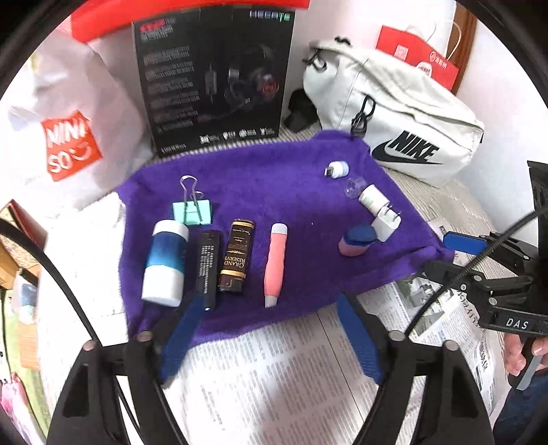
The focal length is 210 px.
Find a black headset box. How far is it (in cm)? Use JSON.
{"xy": [214, 65], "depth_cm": 19.9}
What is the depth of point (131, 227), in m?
0.18
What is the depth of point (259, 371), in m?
0.15
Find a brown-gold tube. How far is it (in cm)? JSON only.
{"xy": [238, 248], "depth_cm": 19.9}
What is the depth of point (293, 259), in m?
0.21
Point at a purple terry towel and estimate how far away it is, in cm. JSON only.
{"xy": [267, 184], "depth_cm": 26.3}
